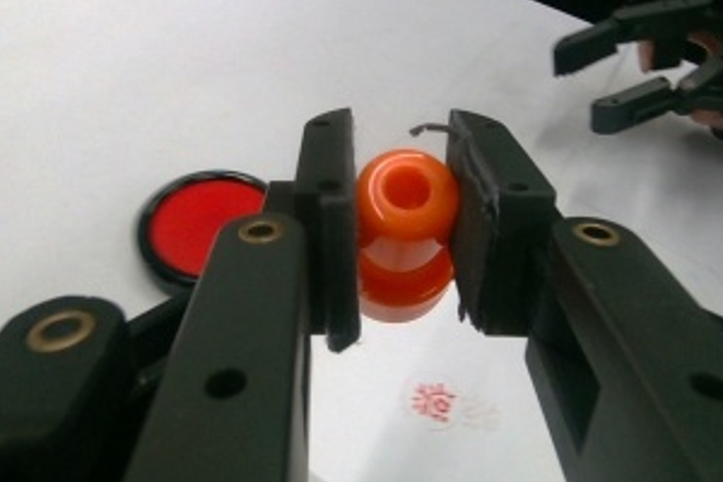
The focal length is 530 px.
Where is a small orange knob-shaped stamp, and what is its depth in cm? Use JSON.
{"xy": [408, 194], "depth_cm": 10.5}
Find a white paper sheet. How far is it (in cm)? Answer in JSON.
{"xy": [121, 68], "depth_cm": 31.0}
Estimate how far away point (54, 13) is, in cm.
33.6
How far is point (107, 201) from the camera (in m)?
0.24
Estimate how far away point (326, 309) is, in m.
0.09
